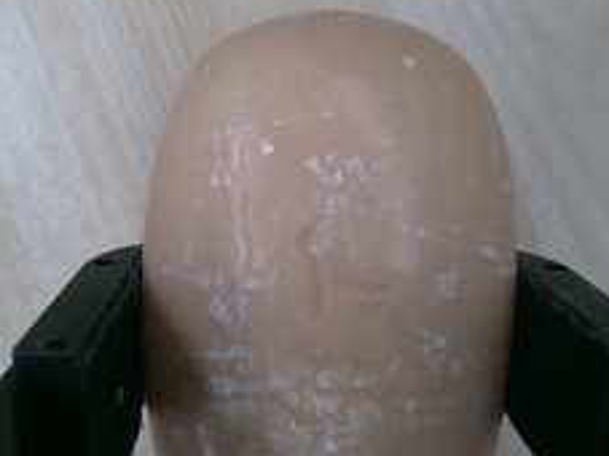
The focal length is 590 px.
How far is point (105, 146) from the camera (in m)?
0.128
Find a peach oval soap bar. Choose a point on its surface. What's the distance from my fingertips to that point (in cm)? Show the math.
Where the fingertips would meet: at (308, 275), depth: about 11.2 cm
Peach oval soap bar: at (331, 229), depth: about 6.9 cm
Ahead = object depth - fingertip depth = 6.9 - 11.2 = -4.3 cm
Right of the fingertips: about -0.1 cm
Down from the fingertips: about -0.8 cm
Distance = sqrt(ahead^2 + right^2 + down^2) = sqrt((-4.3)^2 + (-0.1)^2 + (-0.8)^2) = 4.4 cm
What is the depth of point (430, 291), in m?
0.070
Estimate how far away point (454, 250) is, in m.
0.071
